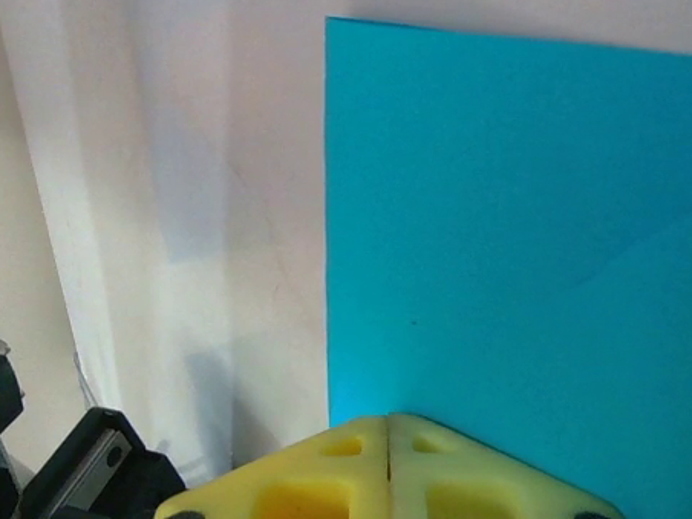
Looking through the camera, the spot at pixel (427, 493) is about 7.1 centimeters away.
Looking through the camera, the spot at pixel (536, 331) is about 6.7 centimeters away.
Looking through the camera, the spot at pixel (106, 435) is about 19.0 centimeters away.
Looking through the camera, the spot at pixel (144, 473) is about 19.9 centimeters away.
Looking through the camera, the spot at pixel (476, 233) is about 7.1 centimeters away.
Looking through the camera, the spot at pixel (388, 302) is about 9.0 centimeters away.
